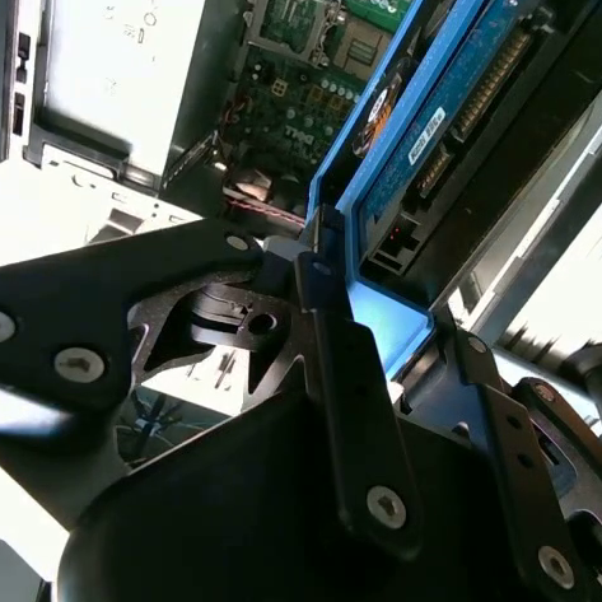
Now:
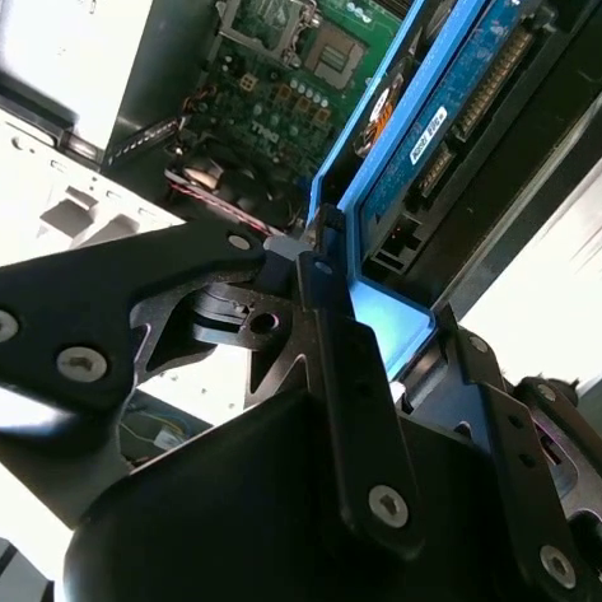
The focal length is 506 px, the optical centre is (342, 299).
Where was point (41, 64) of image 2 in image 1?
[93, 99]
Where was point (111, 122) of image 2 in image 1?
[165, 148]
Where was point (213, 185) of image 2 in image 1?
[263, 195]
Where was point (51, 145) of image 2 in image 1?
[111, 178]
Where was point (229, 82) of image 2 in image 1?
[259, 89]
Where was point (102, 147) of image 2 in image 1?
[159, 173]
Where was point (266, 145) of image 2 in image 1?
[302, 148]
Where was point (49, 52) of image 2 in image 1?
[100, 87]
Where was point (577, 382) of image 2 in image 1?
out of view
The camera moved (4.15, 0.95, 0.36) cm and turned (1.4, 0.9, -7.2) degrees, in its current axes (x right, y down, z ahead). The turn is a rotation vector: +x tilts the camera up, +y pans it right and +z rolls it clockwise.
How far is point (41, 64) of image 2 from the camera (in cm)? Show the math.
In image 1: (93, 99)
Lens distortion: small
Corrected for the turn = (93, 99) rotated by (-1.4, -0.9, 7.2) degrees = (112, 82)
Parallax in x = 112 − 41 = 71 px
Pixels from centre = 112 − 342 = -230 px
Depth = (focal length × move right − pixels from centre × move ahead) ÷ parallax = (506 × 4.15 − (-230) × 0.36) ÷ 71 = (2099.9 − (-82.8)) ÷ 71 = 2182.7 ÷ 71 = 30.7 cm
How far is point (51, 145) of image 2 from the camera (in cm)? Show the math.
In image 1: (111, 178)
Lens distortion: small
Corrected for the turn = (111, 178) rotated by (-1.4, -0.9, 7.2) degrees = (119, 162)
Parallax in x = 119 − 51 = 68 px
Pixels from centre = 119 − 342 = -223 px
Depth = (focal length × move right − pixels from centre × move ahead) ÷ parallax = (506 × 4.15 − (-223) × 0.36) ÷ 68 = (2099.9 − (-80.28)) ÷ 68 = 2180.18 ÷ 68 = 32.1 cm
